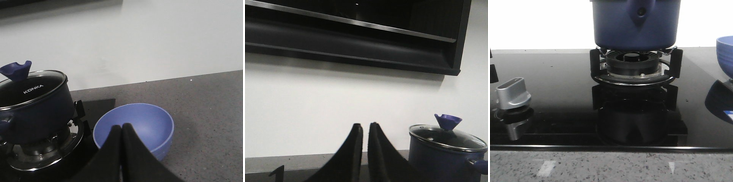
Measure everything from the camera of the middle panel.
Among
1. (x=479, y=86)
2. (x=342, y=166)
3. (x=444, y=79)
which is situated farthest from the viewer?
(x=479, y=86)

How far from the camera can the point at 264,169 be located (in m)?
0.50

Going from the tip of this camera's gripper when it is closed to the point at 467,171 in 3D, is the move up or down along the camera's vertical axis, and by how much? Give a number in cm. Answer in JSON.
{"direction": "down", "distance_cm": 13.5}

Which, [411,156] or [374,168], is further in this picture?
[411,156]

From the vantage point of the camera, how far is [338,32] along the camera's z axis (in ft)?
1.90

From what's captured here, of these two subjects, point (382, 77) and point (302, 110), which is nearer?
point (302, 110)

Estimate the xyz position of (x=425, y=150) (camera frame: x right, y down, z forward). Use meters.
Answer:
(0.121, 0.139, 0.389)

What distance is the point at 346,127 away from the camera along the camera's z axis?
638 millimetres

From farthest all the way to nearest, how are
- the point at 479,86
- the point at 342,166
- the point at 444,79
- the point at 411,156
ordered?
the point at 479,86, the point at 444,79, the point at 411,156, the point at 342,166

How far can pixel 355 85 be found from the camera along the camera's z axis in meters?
0.63

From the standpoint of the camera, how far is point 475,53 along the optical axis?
0.78m

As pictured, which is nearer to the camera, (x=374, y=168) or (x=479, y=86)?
(x=374, y=168)

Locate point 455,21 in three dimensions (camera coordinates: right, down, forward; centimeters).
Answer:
(31.7, -22.2, 67.2)

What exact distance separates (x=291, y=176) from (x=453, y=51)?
2.127 ft

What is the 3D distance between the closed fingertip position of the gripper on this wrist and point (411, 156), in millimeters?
359

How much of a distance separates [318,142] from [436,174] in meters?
0.38

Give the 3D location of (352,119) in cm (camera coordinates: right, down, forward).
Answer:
(-4.8, 12.5, 64.2)

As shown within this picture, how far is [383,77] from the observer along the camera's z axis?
0.66 meters

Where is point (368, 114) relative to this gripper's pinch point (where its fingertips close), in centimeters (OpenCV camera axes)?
(0.7, 7.8, 54.2)

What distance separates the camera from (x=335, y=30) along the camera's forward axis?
1.885 ft

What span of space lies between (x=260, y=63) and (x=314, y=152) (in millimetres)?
319

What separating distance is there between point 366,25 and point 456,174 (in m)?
0.43

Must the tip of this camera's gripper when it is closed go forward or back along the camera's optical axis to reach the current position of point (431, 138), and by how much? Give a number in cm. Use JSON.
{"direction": "forward", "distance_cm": 27.7}

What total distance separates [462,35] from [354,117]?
480 millimetres

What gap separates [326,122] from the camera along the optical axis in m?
0.61

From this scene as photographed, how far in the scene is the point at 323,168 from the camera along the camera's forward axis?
67 mm

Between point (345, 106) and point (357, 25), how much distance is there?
264mm
